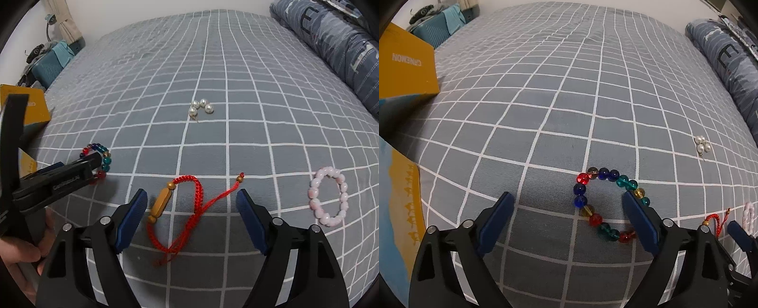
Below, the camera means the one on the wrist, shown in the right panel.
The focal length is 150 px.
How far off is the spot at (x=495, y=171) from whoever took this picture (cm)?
12.0 cm.
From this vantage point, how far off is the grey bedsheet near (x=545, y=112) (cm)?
15.8 cm.
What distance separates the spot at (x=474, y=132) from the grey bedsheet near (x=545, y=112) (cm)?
8.4 cm.
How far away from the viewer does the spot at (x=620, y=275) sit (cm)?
8.0 cm.
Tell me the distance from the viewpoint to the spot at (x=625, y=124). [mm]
155 mm.
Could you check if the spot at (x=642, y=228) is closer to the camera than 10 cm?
Yes.
